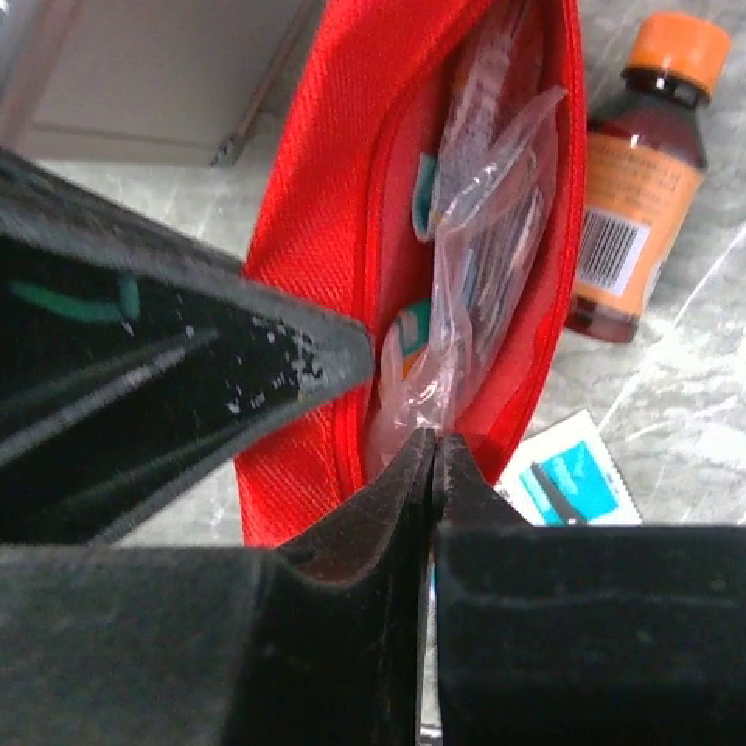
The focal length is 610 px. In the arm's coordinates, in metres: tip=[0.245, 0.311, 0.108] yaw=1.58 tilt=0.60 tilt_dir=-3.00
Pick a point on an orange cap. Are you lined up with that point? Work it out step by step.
Orange cap: at (684, 45)
Where the gripper would land if lowered vertically: (451, 430)
Gap right in the picture ≈ 0.064 m
Gap up in the picture ≈ 0.099 m
Picture right, in the arm's axes = (cos(yaw), sin(yaw)) = (cos(1.58), sin(1.58)) = (-0.009, 1.000)
Picture up, in the arm's axes = (-sin(yaw), cos(yaw)) = (-1.000, -0.009)
Move = gap right × picture right + gap up × picture up = 0.064 × (-0.009, 1.000) + 0.099 × (-1.000, -0.009) = (-0.100, 0.063) m
New position = tip + move = (0.245, 0.311) + (-0.100, 0.063) = (0.145, 0.374) m
Distance to move = √((-0.100)² + 0.063²) = 0.118 m
Lined up (within 0.02 m)? 0.118 ≥ 0.02, so no
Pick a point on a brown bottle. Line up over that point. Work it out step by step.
Brown bottle: at (645, 140)
Where the gripper would land if lowered vertically: (451, 430)
Gap right in the picture ≈ 0.053 m
Gap up in the picture ≈ 0.073 m
Picture right, in the arm's axes = (cos(yaw), sin(yaw)) = (cos(1.58), sin(1.58)) = (-0.009, 1.000)
Picture up, in the arm's axes = (-sin(yaw), cos(yaw)) = (-1.000, -0.009)
Move = gap right × picture right + gap up × picture up = 0.053 × (-0.009, 1.000) + 0.073 × (-1.000, -0.009) = (-0.073, 0.052) m
New position = tip + move = (0.245, 0.311) + (-0.073, 0.052) = (0.172, 0.363) m
Distance to move = √((-0.073)² + 0.052²) = 0.090 m
Lined up already (within 0.02 m)? 0.090 ≥ 0.02, so no
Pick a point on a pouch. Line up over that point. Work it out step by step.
Pouch: at (334, 244)
Where the gripper would land if lowered vertically: (451, 430)
Gap right in the picture ≈ -0.022 m
Gap up in the picture ≈ 0.047 m
Picture right, in the arm's axes = (cos(yaw), sin(yaw)) = (cos(1.58), sin(1.58)) = (-0.009, 1.000)
Picture up, in the arm's axes = (-sin(yaw), cos(yaw)) = (-1.000, -0.009)
Move = gap right × picture right + gap up × picture up = -0.022 × (-0.009, 1.000) + 0.047 × (-1.000, -0.009) = (-0.047, -0.022) m
New position = tip + move = (0.245, 0.311) + (-0.047, -0.022) = (0.198, 0.289) m
Distance to move = √((-0.047)² + (-0.022)²) = 0.052 m
Lined up already (within 0.02 m)? 0.052 ≥ 0.02, so no
